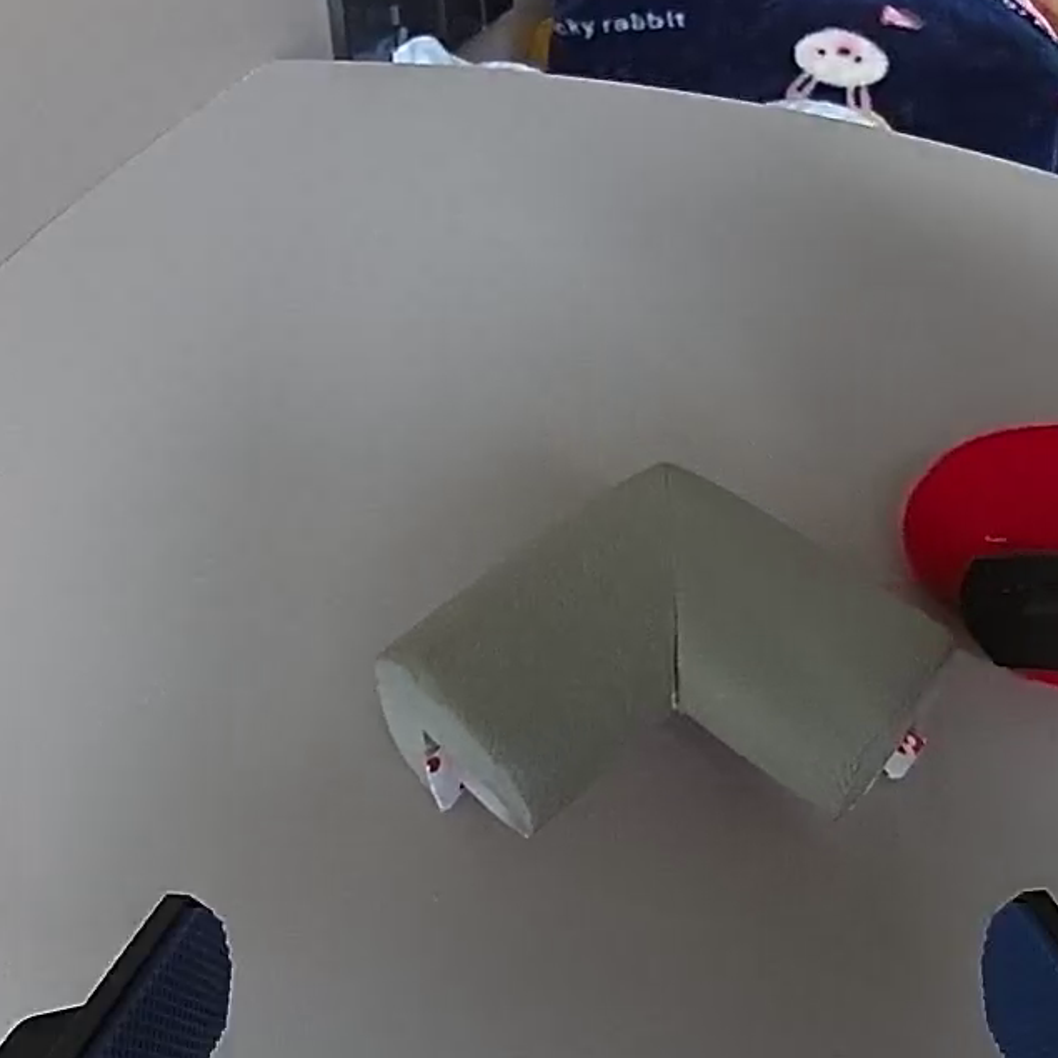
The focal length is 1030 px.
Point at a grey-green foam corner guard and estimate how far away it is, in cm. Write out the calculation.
Position in the image: (667, 647)
Edge pixels: (492, 814), (847, 560)
Size in the image = √((847 - 492)² + (814 - 560)²) = 437 px
Actual size ≈ 6.2 cm
Distance from the camera = focal length · actual size / size in the image = 1030 · 6.2 / 437 = 14.6 cm
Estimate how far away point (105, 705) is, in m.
0.166
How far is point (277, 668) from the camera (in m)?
0.172
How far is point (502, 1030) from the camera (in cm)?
13.6
